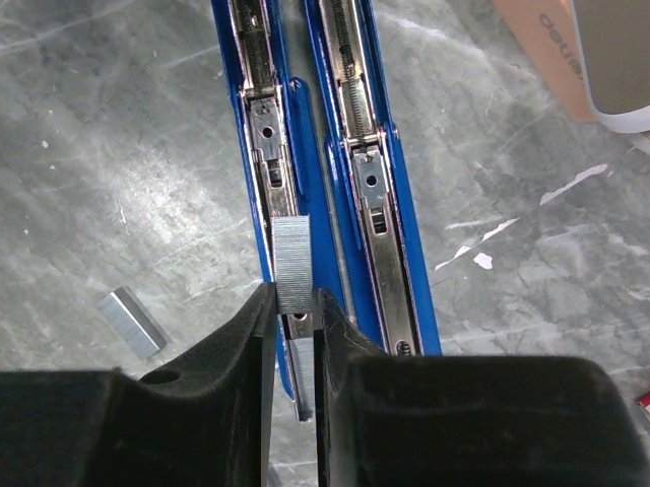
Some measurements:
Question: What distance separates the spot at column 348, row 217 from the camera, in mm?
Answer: Approx. 188 millimeters.

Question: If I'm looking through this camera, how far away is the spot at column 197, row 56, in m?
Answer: Approx. 0.187 meters.

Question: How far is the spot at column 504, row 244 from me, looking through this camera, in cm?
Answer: Approx. 19.7 centimeters.

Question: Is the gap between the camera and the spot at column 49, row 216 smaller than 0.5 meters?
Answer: Yes.

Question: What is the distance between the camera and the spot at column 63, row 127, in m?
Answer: Approx. 0.198 meters.

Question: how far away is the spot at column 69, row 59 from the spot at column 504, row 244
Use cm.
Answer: Approx. 21.0 centimeters.

